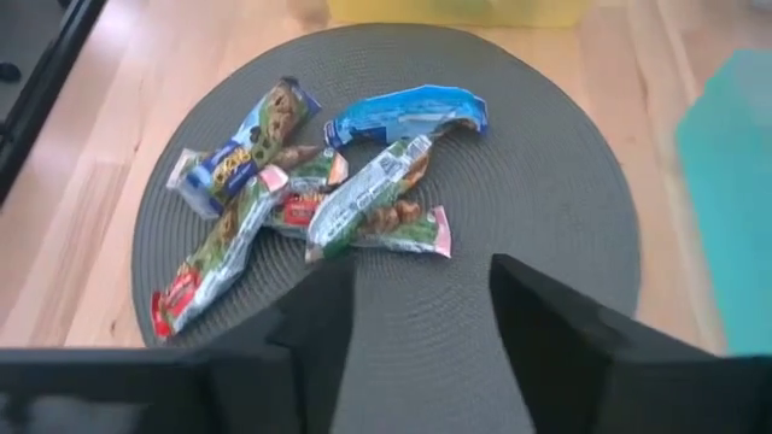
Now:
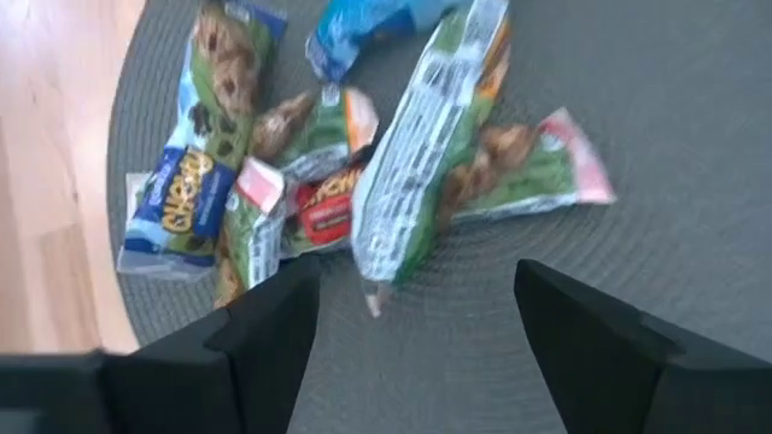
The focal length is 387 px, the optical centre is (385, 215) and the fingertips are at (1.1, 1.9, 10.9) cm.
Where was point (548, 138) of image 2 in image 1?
[430, 215]
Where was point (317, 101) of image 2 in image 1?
[320, 152]
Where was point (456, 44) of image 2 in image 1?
[401, 153]
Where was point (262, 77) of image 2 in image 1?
[294, 129]
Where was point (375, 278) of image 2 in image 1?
[315, 242]
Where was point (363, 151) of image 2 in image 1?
[332, 186]
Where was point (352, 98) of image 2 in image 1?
[339, 158]
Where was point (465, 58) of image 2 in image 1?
[402, 161]
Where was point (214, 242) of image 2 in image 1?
[228, 200]
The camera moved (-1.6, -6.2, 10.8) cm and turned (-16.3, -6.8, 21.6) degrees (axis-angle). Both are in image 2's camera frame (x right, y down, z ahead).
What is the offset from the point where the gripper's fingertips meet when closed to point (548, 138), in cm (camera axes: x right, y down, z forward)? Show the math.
In image 1: (430, 215)
Lens distortion: small
With the camera's turn undone = (430, 215) rotated by (16.3, 6.8, -21.6) degrees = (455, 76)
Shift in x = 455 − 548 = -93 px
Pixels from centre = 455 − 385 = 70 px
Depth = (focal length × move right − pixels from centre × move ahead) / shift = (387 × (-1.6) − 70 × 10.8) / (-93) = (-619.2 − 756) / (-93) = -1375.2 / (-93) = 14.8 cm
Right of the camera = (x − centre x) × depth / focal length = (548 − 385) × 14.8 / 387 = 6.2 cm
Down from the camera = (y − centre y) × depth / focal length = (138 − 215) × 14.8 / 387 = -2.9 cm
From the fingertips = (right, down, depth) − fingertips = (6.2, -2.9, 14.8) − (1.1, 1.9, 10.9) = (5.1, -4.8, 3.9) cm
Would the fingertips close on that exact spot? no
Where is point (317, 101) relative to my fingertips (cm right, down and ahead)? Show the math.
In image 1: (320, 152)
Lens distortion: small
With the camera's turn undone = (320, 152) rotated by (16.3, 6.8, -21.6) degrees = (321, 58)
Shift in y = 58 − 101 = -43 px
Pixels from centre = 58 − 215 = -157 px
Depth = (focal length × move down − pixels from centre × move ahead) / shift = (387 × (-6.2) − (-157) × 10.8) / (-43) = (-2399.4 − (-1695.6)) / (-43) = -703.8 / (-43) = 16.4 cm
Right of the camera = (x − centre x) × depth / focal length = (317 − 385) × 16.4 / 387 = -2.9 cm
Down from the camera = (y − centre y) × depth / focal length = (101 − 215) × 16.4 / 387 = -4.8 cm
From the fingertips = (right, down, depth) − fingertips = (-2.9, -4.8, 16.4) − (1.1, 1.9, 10.9) = (-4.0, -6.7, 5.5) cm
Would the fingertips close on that exact spot? no
